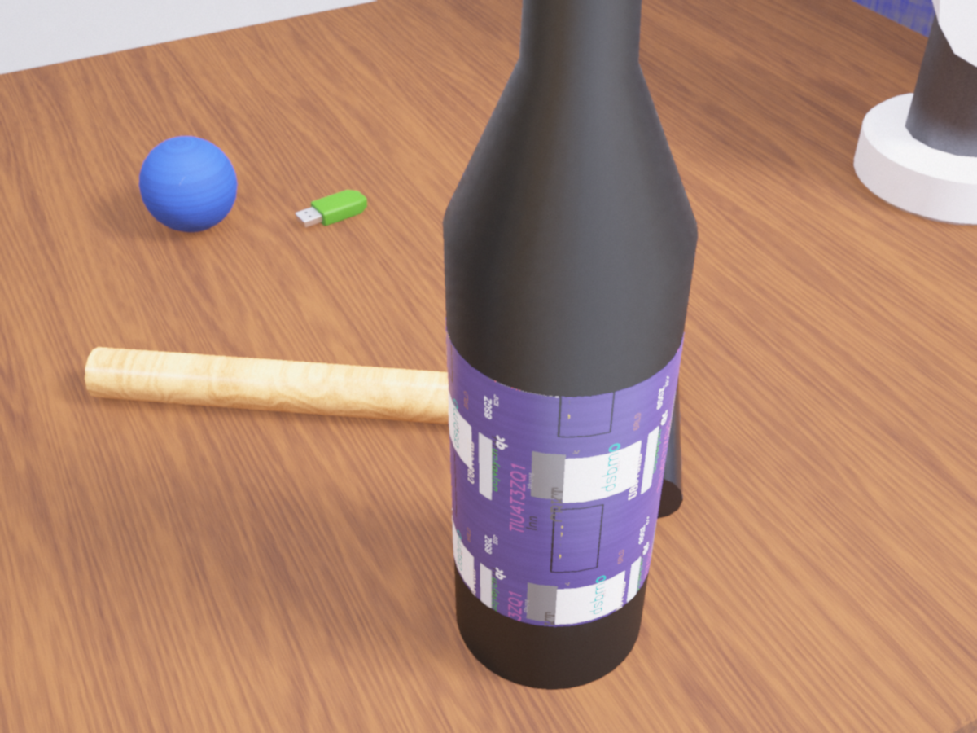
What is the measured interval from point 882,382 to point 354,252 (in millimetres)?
305

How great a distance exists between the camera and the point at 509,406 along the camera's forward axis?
12.73 inches

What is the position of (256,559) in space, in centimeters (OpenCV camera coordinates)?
(-9.9, 8.3, 46.0)

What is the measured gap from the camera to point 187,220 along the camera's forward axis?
0.63 metres

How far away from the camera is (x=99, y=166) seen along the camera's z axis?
718 mm

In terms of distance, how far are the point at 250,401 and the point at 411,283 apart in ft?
0.45

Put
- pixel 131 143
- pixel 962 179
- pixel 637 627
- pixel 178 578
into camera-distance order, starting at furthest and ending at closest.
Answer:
1. pixel 131 143
2. pixel 962 179
3. pixel 178 578
4. pixel 637 627

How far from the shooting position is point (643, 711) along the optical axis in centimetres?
40.4

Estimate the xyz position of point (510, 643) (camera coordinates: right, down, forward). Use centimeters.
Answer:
(0.8, 10.3, 39.8)

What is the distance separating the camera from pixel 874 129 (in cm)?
68.3

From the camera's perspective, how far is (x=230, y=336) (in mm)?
578

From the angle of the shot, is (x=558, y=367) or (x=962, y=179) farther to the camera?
(x=962, y=179)

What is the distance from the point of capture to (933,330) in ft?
1.91

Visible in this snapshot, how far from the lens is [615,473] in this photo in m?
0.34

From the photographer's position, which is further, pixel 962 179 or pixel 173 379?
pixel 962 179

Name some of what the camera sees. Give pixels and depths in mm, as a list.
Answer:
- ball (188, 184): 618 mm

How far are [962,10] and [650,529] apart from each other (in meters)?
0.39

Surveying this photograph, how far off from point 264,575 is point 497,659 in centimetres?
11.0
